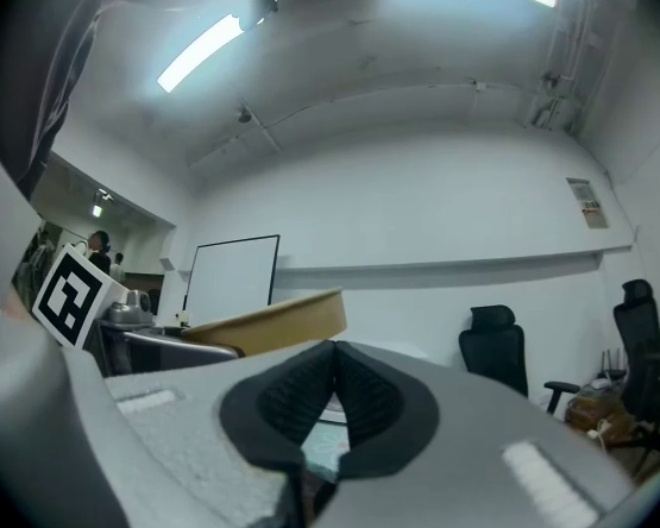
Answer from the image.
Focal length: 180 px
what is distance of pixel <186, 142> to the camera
6.2 feet
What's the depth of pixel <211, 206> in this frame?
7.3 feet
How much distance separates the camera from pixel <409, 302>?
4.1 feet
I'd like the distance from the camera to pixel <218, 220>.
6.8 feet
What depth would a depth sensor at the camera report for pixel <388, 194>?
4.5 feet
